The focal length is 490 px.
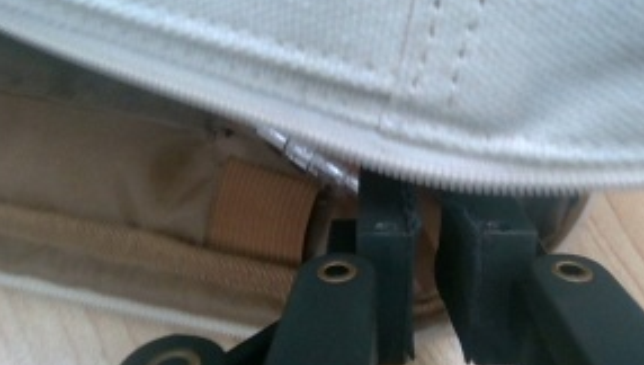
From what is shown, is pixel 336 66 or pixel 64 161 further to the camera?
pixel 64 161

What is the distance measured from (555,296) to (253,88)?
0.160 feet

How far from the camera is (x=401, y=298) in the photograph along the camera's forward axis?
0.077 m

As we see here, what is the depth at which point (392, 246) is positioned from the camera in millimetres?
75

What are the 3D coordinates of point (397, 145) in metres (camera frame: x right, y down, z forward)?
(0.010, -0.005, 0.063)

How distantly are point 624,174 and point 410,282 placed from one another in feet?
0.115

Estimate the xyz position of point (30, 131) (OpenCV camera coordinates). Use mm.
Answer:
(-76, -14, 137)

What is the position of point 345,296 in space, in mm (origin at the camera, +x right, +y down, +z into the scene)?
(3, 15, 66)

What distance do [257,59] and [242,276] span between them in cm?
5.9

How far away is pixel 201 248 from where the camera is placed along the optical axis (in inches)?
4.53

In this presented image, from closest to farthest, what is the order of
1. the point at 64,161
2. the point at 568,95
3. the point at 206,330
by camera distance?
the point at 568,95
the point at 206,330
the point at 64,161

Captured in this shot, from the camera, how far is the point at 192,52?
6.7 centimetres

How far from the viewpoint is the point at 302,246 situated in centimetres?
10.7

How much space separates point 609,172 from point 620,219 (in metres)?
0.077

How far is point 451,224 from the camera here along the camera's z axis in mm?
81

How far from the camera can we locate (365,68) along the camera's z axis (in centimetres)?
6.1

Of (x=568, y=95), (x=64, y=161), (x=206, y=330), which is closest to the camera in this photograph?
(x=568, y=95)

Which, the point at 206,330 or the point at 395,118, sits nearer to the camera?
the point at 395,118

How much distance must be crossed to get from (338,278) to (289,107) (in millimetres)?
25

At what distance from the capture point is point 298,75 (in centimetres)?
6.4

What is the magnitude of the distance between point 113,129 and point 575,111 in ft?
0.374

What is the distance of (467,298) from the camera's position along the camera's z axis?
2.99 inches

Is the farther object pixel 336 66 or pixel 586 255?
pixel 586 255
